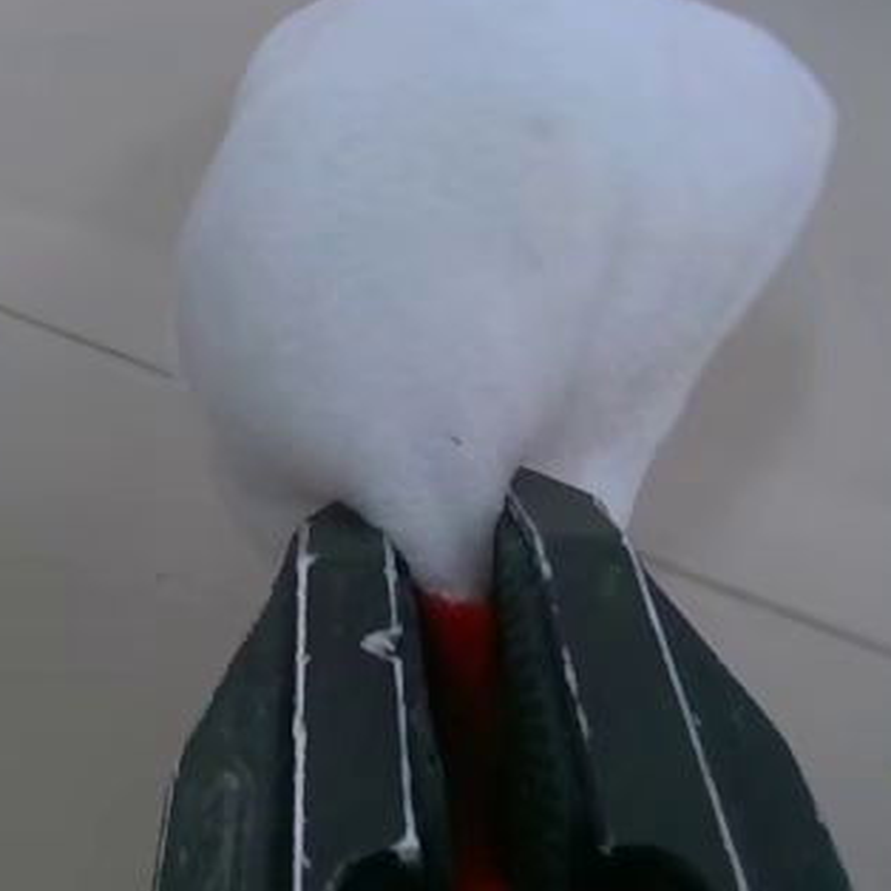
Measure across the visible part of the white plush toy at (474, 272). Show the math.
True size ≈ 5.0 cm
Edge pixels: (212, 167), (702, 363)
Size in pixels = √((702 − 212)² + (363 − 167)²) = 528 px
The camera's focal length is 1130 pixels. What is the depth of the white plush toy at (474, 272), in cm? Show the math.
Distance from the camera = focal length × true size ÷ size in pixels = 1130 × 5.0 ÷ 528 = 10.7 cm
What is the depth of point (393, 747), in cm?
6.2
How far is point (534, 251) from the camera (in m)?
0.097
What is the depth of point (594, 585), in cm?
7.1
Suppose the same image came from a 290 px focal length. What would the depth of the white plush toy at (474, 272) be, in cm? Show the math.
Distance from the camera = focal length × true size ÷ size in pixels = 290 × 5.0 ÷ 528 = 2.7 cm
